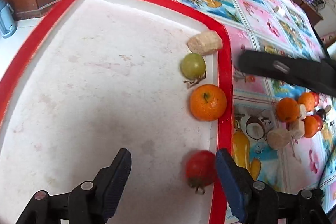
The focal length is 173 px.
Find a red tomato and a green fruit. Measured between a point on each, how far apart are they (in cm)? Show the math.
Red tomato: at (200, 170), depth ≈ 12.8 cm
Green fruit: at (192, 65), depth ≈ 17.0 cm
Offset in the image plane ≈ 9.2 cm
Depth offset = 17.0 - 12.8 = 4.2 cm
Straight-line distance = √(offset in the image plane² + depth offset²) = √(9.2² + 4.2²) = 10.1 cm
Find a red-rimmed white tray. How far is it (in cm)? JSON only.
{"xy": [224, 41], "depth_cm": 20.6}
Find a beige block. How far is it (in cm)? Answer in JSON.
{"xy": [205, 43], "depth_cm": 18.7}
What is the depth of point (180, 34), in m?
0.209
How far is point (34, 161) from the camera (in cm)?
10.1
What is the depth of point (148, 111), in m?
0.155
